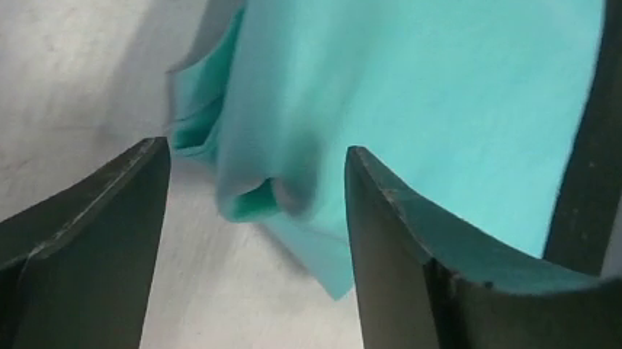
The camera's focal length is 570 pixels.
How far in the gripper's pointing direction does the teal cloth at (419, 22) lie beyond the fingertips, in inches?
2.8 inches.
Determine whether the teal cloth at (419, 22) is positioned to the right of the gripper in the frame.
Yes.
